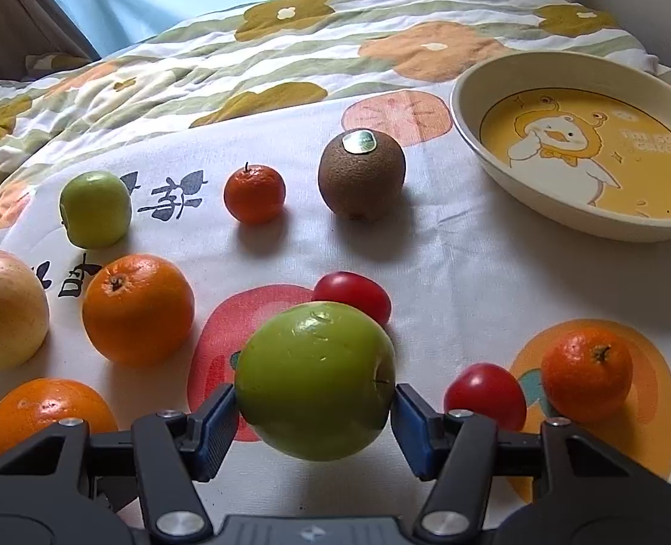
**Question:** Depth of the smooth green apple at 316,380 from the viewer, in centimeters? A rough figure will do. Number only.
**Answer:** 12

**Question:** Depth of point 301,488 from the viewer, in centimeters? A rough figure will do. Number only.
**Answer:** 17

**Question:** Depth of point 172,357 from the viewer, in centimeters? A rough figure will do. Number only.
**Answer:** 22

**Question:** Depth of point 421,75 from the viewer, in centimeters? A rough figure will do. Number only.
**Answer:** 72

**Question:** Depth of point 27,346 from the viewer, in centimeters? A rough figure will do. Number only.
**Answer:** 22

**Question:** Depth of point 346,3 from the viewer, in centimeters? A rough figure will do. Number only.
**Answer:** 100

